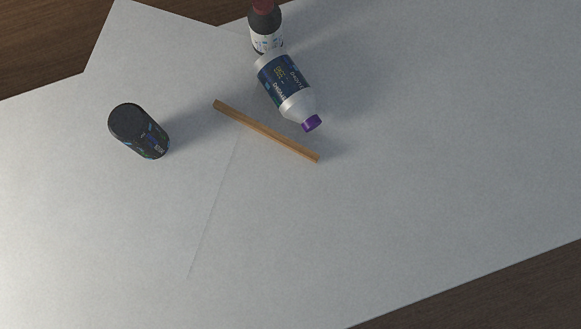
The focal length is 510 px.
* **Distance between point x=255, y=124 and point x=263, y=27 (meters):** 0.15
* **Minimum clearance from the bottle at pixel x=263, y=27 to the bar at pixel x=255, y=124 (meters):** 0.10
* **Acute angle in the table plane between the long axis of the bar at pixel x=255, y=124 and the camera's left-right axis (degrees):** 29
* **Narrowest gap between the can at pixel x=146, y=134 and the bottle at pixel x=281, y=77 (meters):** 0.17
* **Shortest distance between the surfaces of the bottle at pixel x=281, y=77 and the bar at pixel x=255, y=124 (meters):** 0.02
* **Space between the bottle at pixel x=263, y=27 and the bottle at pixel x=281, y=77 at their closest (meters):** 0.01
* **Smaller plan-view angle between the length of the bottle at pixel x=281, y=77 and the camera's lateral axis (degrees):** 57
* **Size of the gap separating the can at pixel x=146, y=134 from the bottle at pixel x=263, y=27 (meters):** 0.20
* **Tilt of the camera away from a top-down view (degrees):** 11
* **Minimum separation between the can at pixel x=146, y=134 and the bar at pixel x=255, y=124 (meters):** 0.08
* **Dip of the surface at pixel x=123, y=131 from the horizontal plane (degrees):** 0
